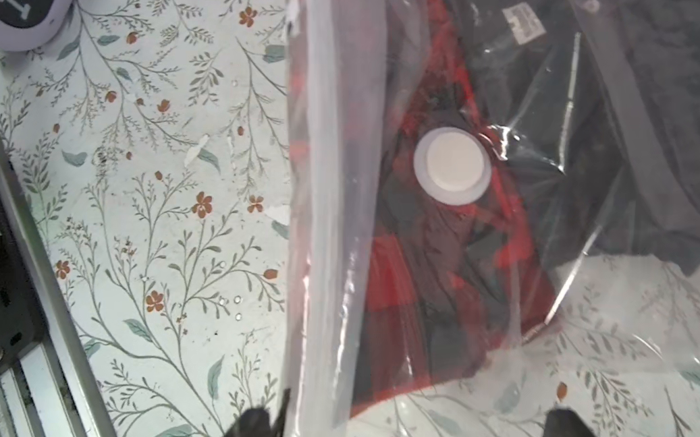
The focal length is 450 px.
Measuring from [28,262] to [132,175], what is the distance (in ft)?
0.364

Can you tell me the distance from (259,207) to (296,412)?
0.898 feet

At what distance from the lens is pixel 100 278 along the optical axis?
0.406m

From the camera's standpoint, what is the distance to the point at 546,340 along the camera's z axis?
293mm

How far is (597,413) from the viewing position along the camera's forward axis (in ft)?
0.911

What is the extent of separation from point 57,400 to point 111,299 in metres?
0.078

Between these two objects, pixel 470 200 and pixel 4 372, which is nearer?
pixel 470 200

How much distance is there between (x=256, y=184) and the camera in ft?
1.246

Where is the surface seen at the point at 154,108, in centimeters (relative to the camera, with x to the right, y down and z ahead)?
(-17.0, -9.4, 42.4)

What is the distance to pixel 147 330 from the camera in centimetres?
38.4

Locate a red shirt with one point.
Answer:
(419, 287)

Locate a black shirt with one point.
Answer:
(641, 63)

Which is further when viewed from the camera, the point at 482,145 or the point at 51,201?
the point at 51,201

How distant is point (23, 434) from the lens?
39.6 centimetres

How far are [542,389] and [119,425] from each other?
0.308 meters

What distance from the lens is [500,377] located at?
0.980ft

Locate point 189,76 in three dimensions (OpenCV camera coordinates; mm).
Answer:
(-141, -121, 421)

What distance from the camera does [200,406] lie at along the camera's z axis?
0.359m

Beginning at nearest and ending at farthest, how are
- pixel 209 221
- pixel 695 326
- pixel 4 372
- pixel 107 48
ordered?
pixel 695 326, pixel 209 221, pixel 4 372, pixel 107 48
